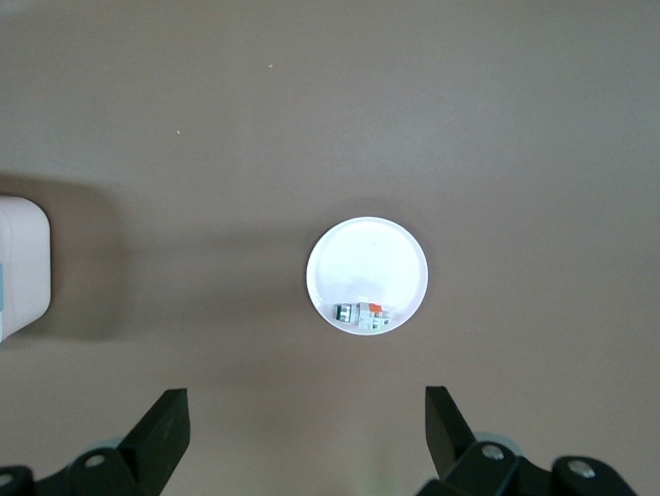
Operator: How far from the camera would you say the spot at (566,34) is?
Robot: 56.9 cm, roughly.
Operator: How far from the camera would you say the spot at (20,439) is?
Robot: 68.6 cm, roughly.
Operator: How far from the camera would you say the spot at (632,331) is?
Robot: 63.9 cm, roughly.
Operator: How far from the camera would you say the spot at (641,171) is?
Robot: 59.8 cm, roughly.
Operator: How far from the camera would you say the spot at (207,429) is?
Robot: 67.9 cm, roughly.
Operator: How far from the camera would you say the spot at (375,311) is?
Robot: 61.3 cm, roughly.
